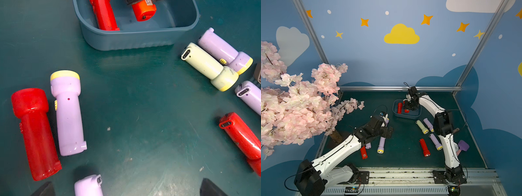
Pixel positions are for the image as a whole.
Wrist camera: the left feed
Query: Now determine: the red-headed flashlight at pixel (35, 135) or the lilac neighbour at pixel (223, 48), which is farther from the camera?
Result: The lilac neighbour
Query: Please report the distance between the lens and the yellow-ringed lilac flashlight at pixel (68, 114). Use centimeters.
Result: Approximately 21.0 cm
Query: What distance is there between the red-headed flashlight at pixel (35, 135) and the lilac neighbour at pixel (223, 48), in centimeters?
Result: Approximately 39.1 cm
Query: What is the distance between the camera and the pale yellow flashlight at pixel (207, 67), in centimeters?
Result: Approximately 30.7 cm
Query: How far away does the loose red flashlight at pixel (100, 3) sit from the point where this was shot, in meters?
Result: Approximately 0.274 m
